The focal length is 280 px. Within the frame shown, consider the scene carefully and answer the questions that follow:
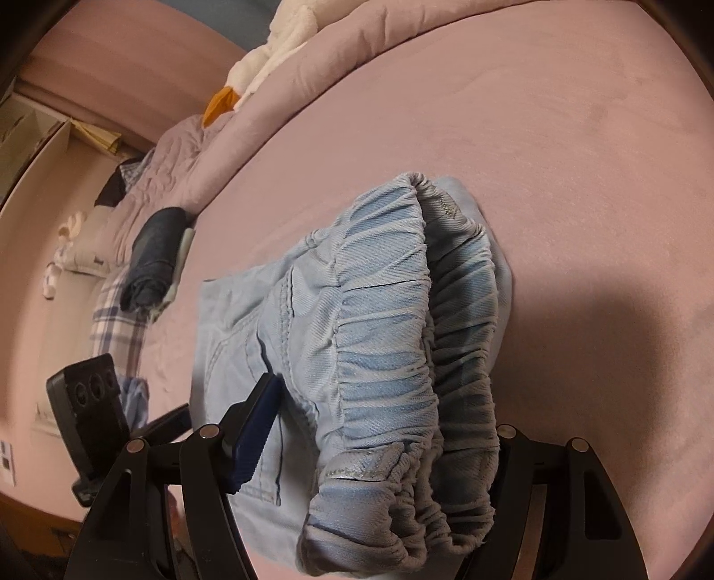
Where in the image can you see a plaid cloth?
[114,321]

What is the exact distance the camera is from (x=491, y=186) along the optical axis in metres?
0.111

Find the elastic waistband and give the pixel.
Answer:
(401, 357)

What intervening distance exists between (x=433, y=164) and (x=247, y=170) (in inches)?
15.02

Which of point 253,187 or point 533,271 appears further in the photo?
point 253,187

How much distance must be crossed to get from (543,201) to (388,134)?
0.134m

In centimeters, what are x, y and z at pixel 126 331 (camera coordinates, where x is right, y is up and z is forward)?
(-63.8, -7.6, 56.3)

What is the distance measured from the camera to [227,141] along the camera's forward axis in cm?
39.8

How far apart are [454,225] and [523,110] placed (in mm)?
106

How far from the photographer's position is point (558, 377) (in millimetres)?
72

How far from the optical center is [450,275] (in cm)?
9.2

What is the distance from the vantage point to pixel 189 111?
0.914 metres

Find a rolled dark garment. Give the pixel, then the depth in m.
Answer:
(154,254), 0.441 m

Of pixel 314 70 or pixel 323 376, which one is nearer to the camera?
pixel 323 376

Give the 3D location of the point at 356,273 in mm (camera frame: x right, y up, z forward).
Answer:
(0, 10, 85)

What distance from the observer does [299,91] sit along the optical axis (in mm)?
313

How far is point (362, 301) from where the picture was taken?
8.1 cm

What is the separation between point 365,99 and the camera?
22.7 cm

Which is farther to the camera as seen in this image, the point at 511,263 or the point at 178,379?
the point at 178,379

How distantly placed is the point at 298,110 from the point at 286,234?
0.919ft
